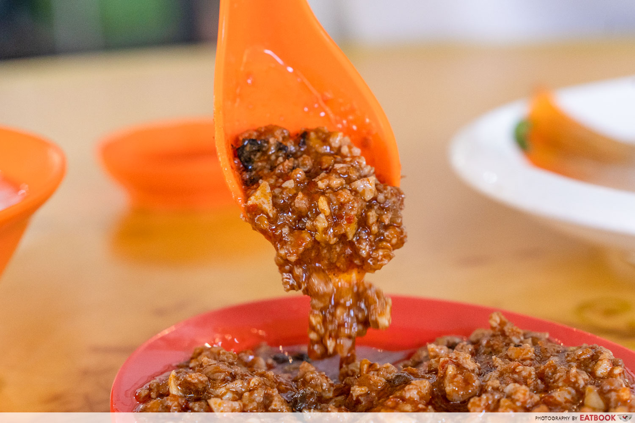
Give the depth of the orange plastic bowl at (167, 166) relative to the camera. In millimetres, please. Leave out the unit.
550
